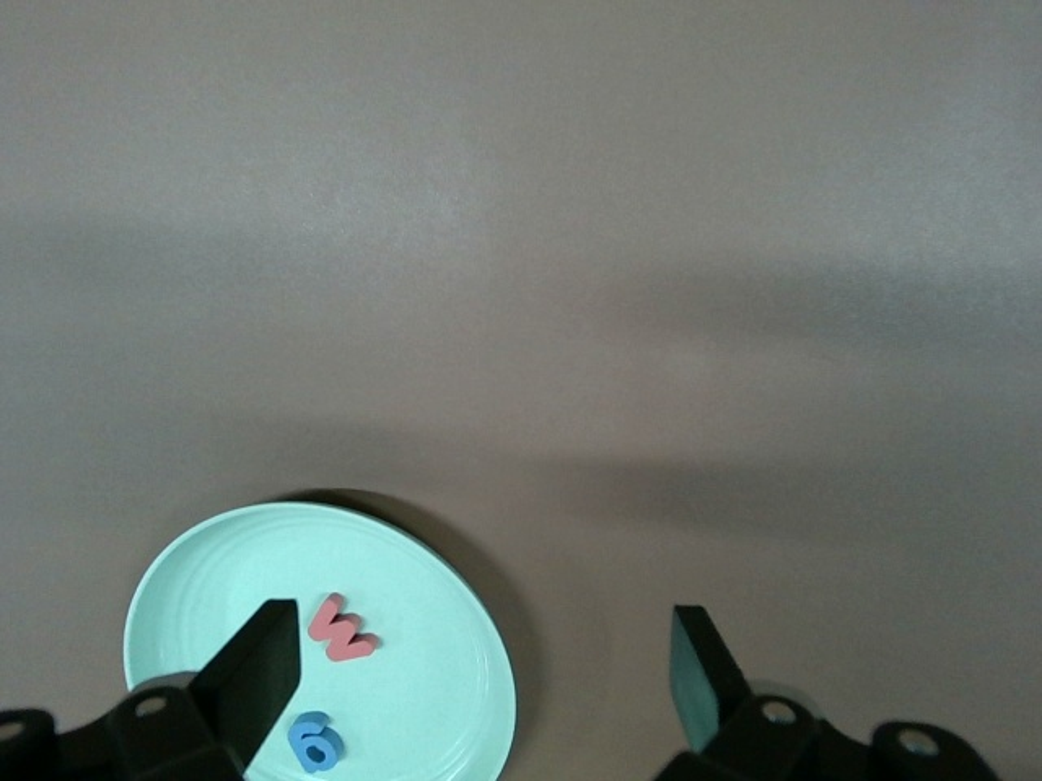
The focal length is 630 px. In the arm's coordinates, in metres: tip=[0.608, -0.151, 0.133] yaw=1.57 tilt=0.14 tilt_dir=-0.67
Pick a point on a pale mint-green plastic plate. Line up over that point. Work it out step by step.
Pale mint-green plastic plate: at (425, 708)
Spot straight below the gripper: (530, 470)
Offset right in the image ≈ -0.057 m
Offset up in the image ≈ -0.132 m
Image right, in the arm's axes = (cos(yaw), sin(yaw)) = (cos(1.57), sin(1.57)) = (0.001, 1.000)
Image up, in the arm's axes = (-sin(yaw), cos(yaw)) = (-1.000, 0.001)
Move = offset right * image right + offset up * image up = -0.057 * (0.001, 1.000) + (-0.132) * (-1.000, 0.001) = (0.132, -0.057) m
Goal = tip + move = (0.608, -0.151) + (0.132, -0.057) = (0.740, -0.208) m
Distance to move = sqrt(0.132^2 + (-0.057)^2) = 0.144 m
Lined up before the move (within 0.02 m)? 0.144 >= 0.02, so no
